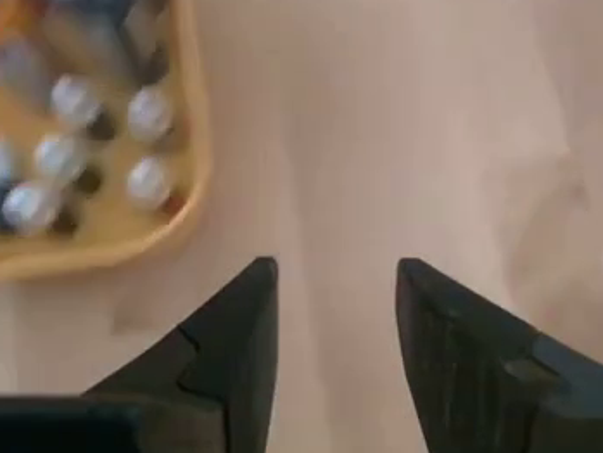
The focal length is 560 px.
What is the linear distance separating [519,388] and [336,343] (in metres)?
0.203

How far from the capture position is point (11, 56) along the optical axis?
22.6 centimetres

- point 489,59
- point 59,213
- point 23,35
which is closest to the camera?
point 23,35

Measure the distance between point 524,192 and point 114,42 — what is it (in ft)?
0.679

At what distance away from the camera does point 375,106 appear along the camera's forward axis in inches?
11.44

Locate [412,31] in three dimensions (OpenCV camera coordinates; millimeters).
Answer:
(59, -105, 300)

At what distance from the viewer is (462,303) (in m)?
0.088

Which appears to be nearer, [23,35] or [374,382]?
[23,35]

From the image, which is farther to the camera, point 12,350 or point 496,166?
point 496,166

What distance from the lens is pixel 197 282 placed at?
10.60 inches

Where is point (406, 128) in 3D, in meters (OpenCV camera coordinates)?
(0.054, -0.050, 0.288)

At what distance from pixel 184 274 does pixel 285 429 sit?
86 mm

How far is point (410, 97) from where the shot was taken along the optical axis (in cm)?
29.2

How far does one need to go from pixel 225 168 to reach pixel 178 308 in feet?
0.239

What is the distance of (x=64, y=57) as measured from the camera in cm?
25.9

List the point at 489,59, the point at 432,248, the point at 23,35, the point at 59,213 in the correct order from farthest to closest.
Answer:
the point at 489,59, the point at 432,248, the point at 59,213, the point at 23,35

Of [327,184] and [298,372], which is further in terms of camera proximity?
[327,184]

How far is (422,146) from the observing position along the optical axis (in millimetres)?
286

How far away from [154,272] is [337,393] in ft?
0.338

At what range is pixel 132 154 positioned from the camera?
279mm

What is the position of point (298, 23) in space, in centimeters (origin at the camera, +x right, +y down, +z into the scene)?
(-0.2, -11.1, 30.1)

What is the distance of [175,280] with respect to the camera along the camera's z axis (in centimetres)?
26.9

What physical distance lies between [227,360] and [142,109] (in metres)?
0.191
